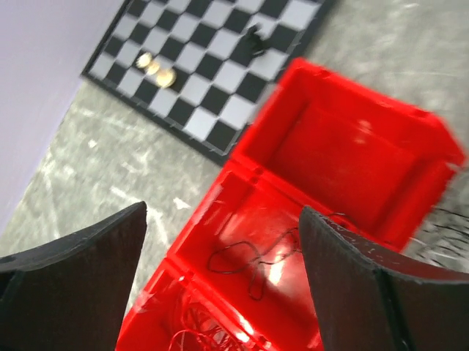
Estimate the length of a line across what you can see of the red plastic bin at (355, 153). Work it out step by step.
Physical size ≈ 18.1 cm
Edges: (264, 106), (440, 195)
Apparent size = √((440 - 264)² + (195 - 106)²) = 197 px
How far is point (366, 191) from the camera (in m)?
0.308
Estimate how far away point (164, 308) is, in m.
0.334
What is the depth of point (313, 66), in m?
0.270
